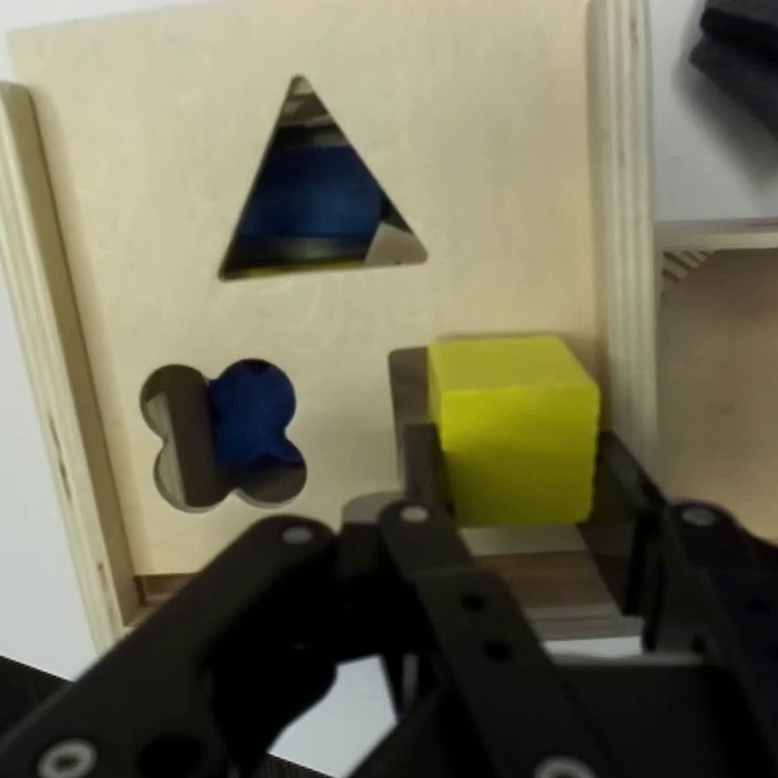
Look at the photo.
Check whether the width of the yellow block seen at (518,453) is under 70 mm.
yes
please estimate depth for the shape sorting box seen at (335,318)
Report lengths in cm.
18.4
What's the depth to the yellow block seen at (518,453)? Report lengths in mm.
157
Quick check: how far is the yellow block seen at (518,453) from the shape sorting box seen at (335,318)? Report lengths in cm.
5.4
